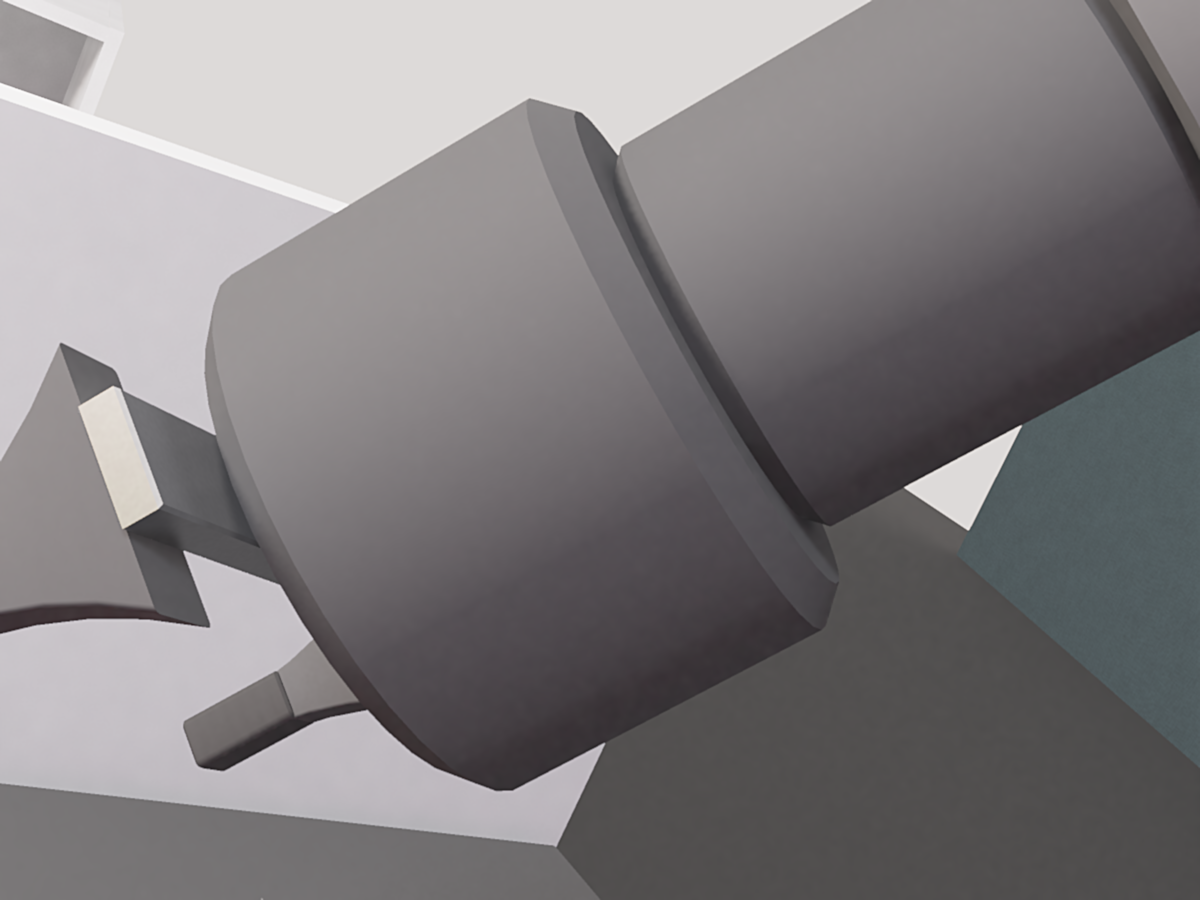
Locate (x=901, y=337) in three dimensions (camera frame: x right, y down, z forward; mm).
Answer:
(37, -14, 231)

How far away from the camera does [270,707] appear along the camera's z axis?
0.32 meters

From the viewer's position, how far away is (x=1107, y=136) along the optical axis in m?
0.22

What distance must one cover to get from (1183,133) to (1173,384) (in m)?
4.46

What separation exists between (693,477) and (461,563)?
0.099ft

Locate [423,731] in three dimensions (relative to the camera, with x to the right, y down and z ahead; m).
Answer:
(-0.023, 0.036, 0.239)

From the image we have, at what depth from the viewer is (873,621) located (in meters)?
3.95

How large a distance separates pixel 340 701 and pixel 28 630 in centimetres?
19.2

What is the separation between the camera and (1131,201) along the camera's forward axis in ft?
0.74

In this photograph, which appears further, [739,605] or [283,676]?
[283,676]

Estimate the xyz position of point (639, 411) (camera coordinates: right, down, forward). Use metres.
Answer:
(0.005, -0.005, 0.223)

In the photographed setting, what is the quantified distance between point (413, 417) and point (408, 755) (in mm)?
348

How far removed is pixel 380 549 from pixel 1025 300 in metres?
0.09

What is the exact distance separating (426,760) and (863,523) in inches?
187.29

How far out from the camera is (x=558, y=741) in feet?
0.82

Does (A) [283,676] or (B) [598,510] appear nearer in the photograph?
(B) [598,510]

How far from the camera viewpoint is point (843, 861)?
2.56 metres

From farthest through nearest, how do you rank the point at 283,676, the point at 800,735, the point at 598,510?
the point at 800,735 > the point at 283,676 > the point at 598,510

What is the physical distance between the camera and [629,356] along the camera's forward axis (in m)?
0.22

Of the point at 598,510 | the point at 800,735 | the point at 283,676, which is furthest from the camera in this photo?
the point at 800,735

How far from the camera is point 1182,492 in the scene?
432.7 centimetres

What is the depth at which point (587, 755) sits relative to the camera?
59.8 cm

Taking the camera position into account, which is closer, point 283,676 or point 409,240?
point 409,240
